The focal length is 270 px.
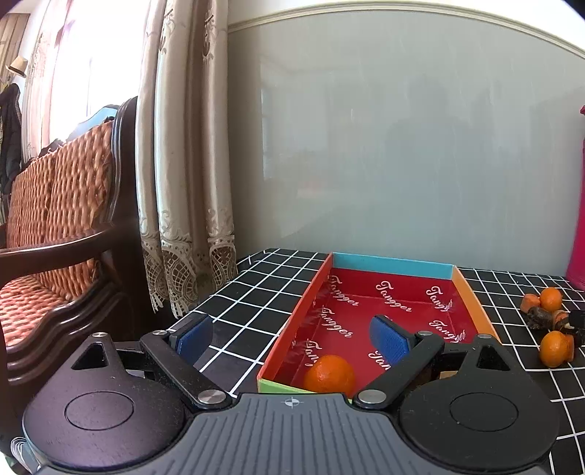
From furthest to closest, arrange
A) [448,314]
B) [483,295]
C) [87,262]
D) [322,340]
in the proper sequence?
1. [87,262]
2. [483,295]
3. [448,314]
4. [322,340]

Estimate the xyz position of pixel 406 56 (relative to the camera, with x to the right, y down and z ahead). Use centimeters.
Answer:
(22.8, -39.0, 40.4)

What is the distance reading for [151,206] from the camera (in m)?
0.50

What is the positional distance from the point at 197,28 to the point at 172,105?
207 millimetres

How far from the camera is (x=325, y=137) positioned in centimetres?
51.7

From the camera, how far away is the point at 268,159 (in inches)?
22.56

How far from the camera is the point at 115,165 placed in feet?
1.81

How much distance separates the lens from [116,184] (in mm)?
556

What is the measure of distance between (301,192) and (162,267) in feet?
1.11

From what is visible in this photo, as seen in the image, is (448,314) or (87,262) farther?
(87,262)

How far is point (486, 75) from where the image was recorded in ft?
1.15

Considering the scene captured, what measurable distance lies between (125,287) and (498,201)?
85.5cm

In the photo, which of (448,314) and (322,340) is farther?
(448,314)

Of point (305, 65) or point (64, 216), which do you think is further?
point (64, 216)

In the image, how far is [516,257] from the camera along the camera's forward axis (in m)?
0.43

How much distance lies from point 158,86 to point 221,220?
0.32 meters

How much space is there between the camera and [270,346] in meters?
0.26

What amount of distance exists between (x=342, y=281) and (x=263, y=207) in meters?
0.32

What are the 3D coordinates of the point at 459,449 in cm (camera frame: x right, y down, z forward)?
(3.4, 4.0, 3.6)

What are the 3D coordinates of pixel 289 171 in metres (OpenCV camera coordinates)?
(-0.007, -0.171, 0.565)

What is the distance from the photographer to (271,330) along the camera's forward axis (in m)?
0.29

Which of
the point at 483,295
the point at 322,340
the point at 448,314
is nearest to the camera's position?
the point at 322,340

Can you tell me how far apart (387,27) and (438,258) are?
0.50 m
